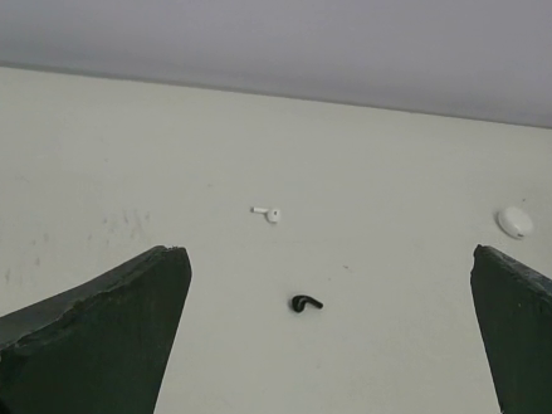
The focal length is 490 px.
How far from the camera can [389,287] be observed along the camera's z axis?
52.8 cm

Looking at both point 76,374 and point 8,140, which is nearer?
point 76,374

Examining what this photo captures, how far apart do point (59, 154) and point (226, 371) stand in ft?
0.940

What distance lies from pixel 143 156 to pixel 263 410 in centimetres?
30.1

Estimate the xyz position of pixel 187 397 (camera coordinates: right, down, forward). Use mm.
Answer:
(-69, 151, 403)

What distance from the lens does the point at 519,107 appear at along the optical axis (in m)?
0.846

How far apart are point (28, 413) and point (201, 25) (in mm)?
605

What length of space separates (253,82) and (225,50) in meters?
0.065

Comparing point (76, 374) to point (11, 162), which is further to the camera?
point (11, 162)

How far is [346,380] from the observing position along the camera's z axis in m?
0.445

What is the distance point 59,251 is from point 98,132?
16.2 centimetres

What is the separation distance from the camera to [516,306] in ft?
0.353

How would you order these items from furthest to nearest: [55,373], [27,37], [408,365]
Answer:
[27,37] → [408,365] → [55,373]

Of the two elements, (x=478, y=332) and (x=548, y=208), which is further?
(x=548, y=208)

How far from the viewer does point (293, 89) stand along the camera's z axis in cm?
72.4

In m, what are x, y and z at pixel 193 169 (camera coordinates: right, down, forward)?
(-0.092, -0.043, 0.566)

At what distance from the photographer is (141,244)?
0.484 metres

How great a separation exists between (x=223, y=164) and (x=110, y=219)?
14.8 centimetres

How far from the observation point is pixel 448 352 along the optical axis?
493 mm

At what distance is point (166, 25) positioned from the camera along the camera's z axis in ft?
2.018

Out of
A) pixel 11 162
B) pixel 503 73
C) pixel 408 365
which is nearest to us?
pixel 408 365

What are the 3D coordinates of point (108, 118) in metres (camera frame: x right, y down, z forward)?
(-0.191, -0.101, 0.583)

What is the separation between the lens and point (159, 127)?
59.6cm
